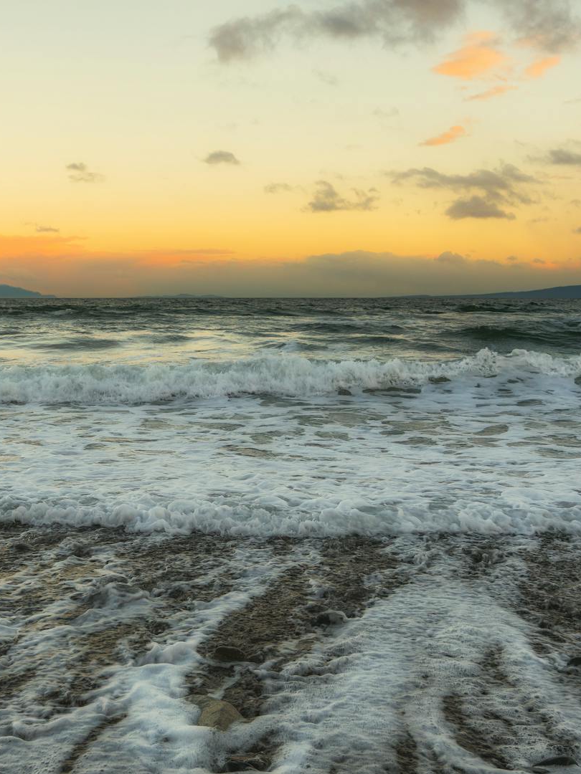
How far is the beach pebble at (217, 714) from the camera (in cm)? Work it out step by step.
Endpoints: (200, 708), (243, 719)
Actual span ≈ 15.8 cm
Span in pixels = sqrt((243 - 200)^2 + (719 - 708)^2) = 44 px
Focal length ≈ 690 px
Depth = focal length * actual span / span in pixels = 690 * 15.8 / 44 = 247.8 cm
